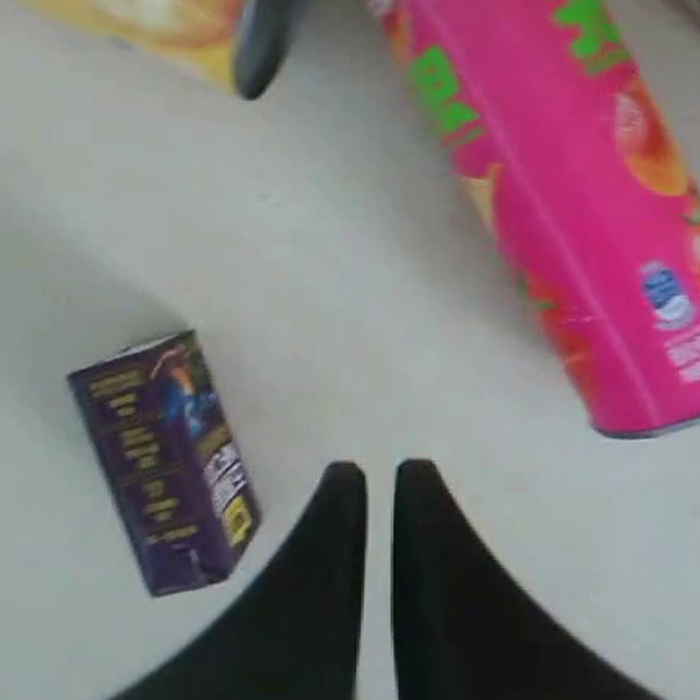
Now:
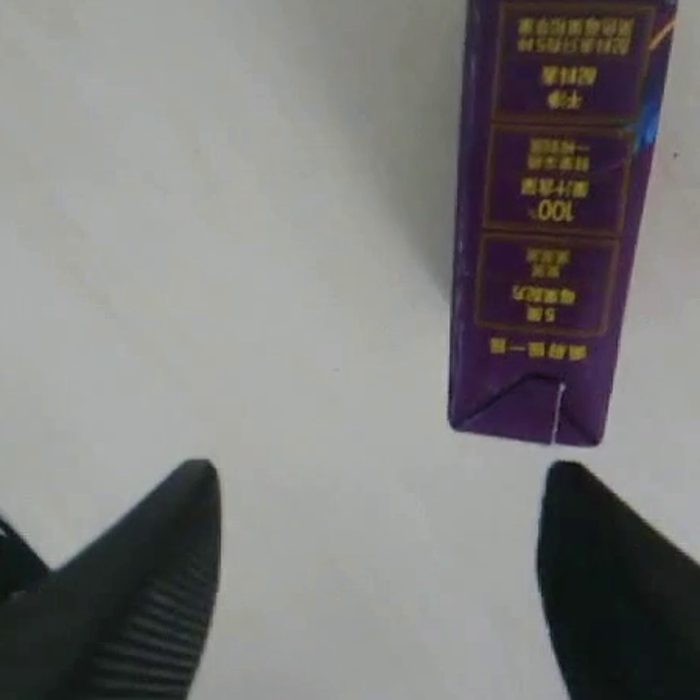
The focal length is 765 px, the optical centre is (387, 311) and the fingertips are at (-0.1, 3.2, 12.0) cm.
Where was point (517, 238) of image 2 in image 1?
[135, 482]
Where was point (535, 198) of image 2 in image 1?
[135, 459]
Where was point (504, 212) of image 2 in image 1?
[124, 471]
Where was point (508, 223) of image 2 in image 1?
[128, 476]
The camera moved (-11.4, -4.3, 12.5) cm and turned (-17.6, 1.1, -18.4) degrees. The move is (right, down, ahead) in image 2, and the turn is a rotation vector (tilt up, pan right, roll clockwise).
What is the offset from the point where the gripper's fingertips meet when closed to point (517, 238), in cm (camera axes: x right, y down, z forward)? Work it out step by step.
Same point in image 1: (135, 482)
Lens distortion: small
With the camera's turn undone = (135, 482) rotated by (17.6, -1.1, 18.4) degrees = (116, 158)
Parallax in x = 116 - 517 = -401 px
Pixels from centre = 116 - 387 = -271 px
Depth = (focal length * move right - pixels from centre * move ahead) / parallax = (765 * (-11.4) - (-271) * 12.5) / (-401) = (-8721 - (-3387.5)) / (-401) = -5333.5 / (-401) = 13.3 cm
Right of the camera = (x - centre x) * depth / focal length = (517 - 387) * 13.3 / 765 = 2.3 cm
Down from the camera = (y - centre y) * depth / focal length = (238 - 311) * 13.3 / 765 = -1.3 cm
Offset = (right, down, depth) - fingertips = (2.3, -1.3, 13.3) - (-0.1, 3.2, 12.0) = (2.4, -4.5, 1.3) cm
Would the fingertips close on that exact spot? no
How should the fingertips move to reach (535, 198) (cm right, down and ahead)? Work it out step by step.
Same point in image 1: (135, 459)
Lens distortion: small
With the camera's turn undone = (135, 459) rotated by (17.6, -1.1, 18.4) degrees = (121, 135)
Parallax in x = 121 - 535 = -414 px
Pixels from centre = 121 - 387 = -266 px
Depth = (focal length * move right - pixels from centre * move ahead) / parallax = (765 * (-11.4) - (-266) * 12.5) / (-414) = (-8721 - (-3325)) / (-414) = -5396 / (-414) = 13.0 cm
Right of the camera = (x - centre x) * depth / focal length = (535 - 387) * 13.0 / 765 = 2.5 cm
Down from the camera = (y - centre y) * depth / focal length = (198 - 311) * 13.0 / 765 = -1.9 cm
Offset = (right, down, depth) - fingertips = (2.5, -1.9, 13.0) - (-0.1, 3.2, 12.0) = (2.6, -5.1, 1.0) cm
Would the fingertips close on that exact spot? no
